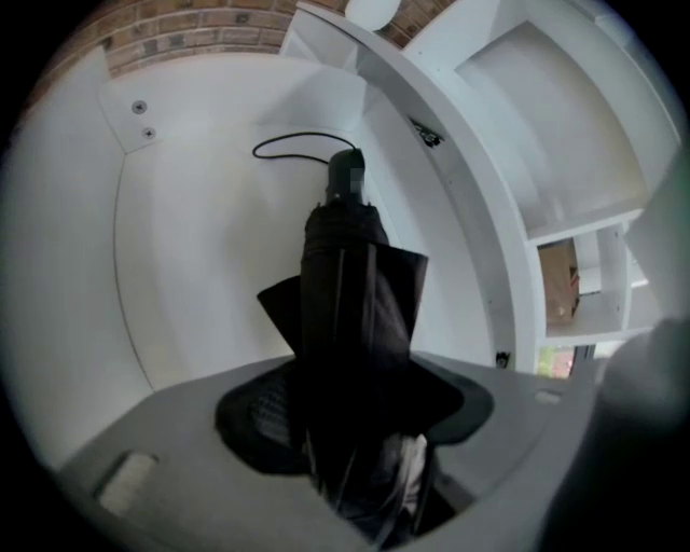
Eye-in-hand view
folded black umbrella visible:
Yes
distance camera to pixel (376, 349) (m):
0.075
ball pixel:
Not visible
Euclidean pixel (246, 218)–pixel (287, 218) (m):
0.036
